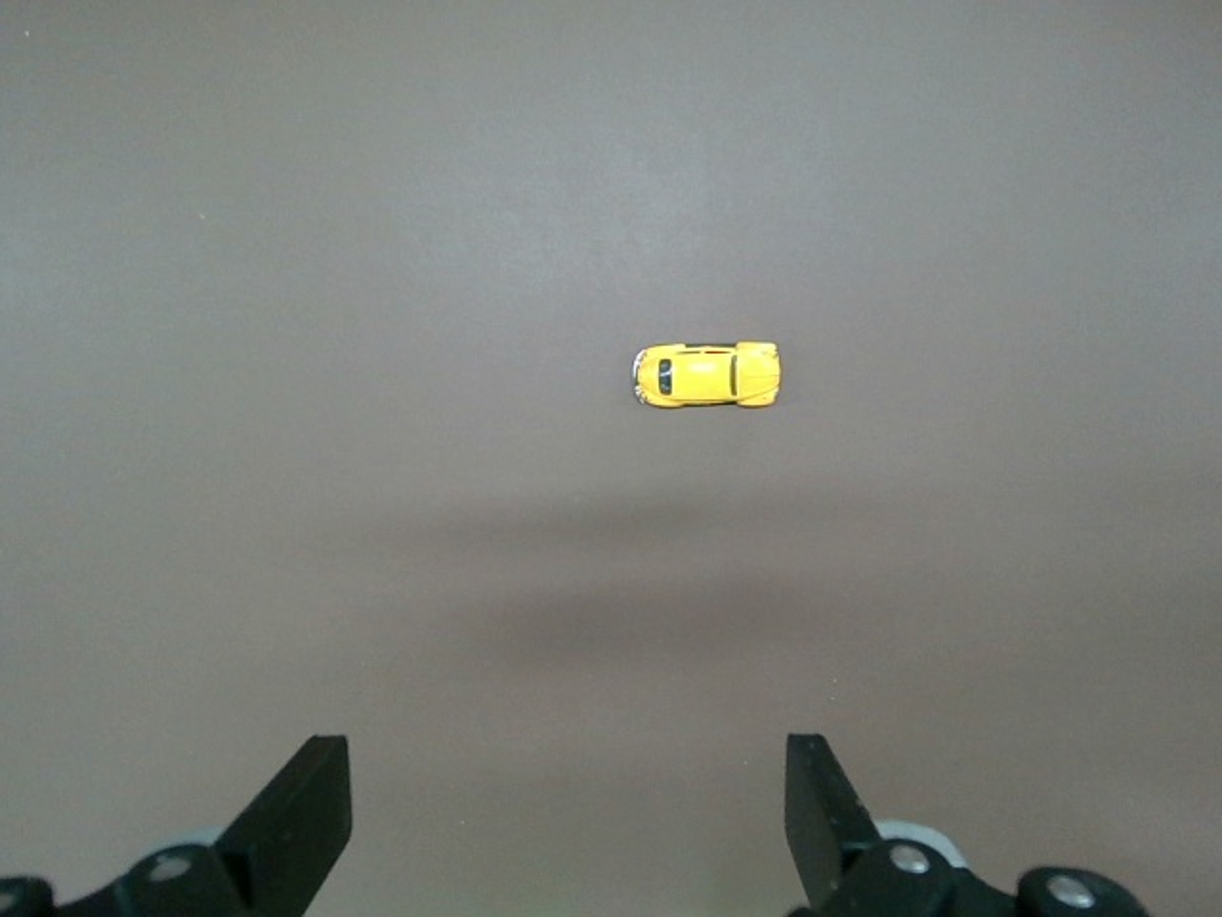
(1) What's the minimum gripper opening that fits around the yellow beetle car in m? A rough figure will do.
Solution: Around 0.04 m.
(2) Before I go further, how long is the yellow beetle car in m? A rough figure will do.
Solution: Around 0.11 m.
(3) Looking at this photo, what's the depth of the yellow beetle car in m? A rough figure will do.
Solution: Around 0.54 m.
